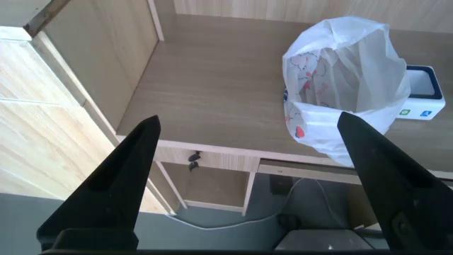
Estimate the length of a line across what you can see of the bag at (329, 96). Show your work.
True span ≈ 29.7 cm
Opposite edges: (290, 135), (389, 37)
Apparent span = √((389 − 290)² + (135 − 37)²) = 139 px
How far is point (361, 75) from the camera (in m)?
0.546
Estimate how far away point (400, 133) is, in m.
0.516
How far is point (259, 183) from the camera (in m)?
1.188
